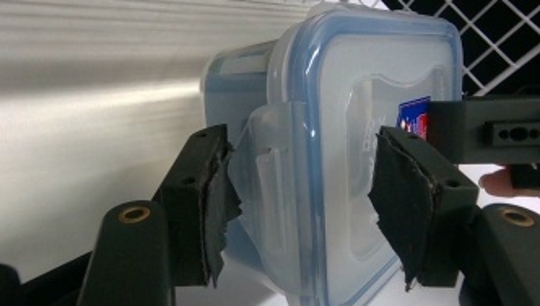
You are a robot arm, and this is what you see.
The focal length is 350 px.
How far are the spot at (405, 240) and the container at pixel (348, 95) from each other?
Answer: 4 cm
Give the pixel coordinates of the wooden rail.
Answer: No wooden rail in view, so I can't say.
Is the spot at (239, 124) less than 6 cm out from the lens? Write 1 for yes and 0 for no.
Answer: 0
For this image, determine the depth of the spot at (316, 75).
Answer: 8 cm
